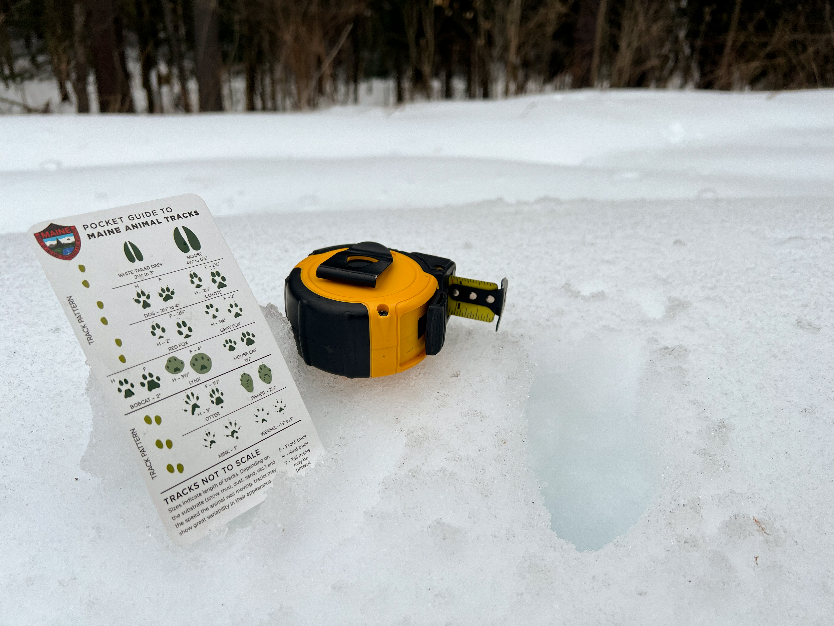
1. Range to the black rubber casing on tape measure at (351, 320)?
27.1 centimetres
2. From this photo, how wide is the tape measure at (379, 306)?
6.4 centimetres
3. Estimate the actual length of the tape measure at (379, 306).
10.4 centimetres
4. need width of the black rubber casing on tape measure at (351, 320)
7.4 centimetres
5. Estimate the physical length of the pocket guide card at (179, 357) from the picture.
13.6 centimetres
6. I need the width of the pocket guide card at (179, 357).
7.3 centimetres
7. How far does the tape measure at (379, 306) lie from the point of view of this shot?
27.4 centimetres
